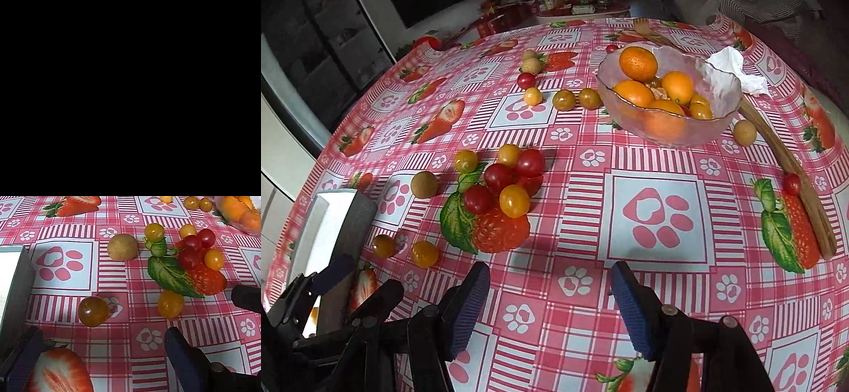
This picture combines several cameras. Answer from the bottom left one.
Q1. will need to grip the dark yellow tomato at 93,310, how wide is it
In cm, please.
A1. 2.3

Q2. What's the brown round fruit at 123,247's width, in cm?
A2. 2.8

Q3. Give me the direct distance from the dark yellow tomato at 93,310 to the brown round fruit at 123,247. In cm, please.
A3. 6.5

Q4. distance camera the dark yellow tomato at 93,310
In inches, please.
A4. 5.0

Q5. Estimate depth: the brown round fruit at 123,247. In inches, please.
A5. 6.3

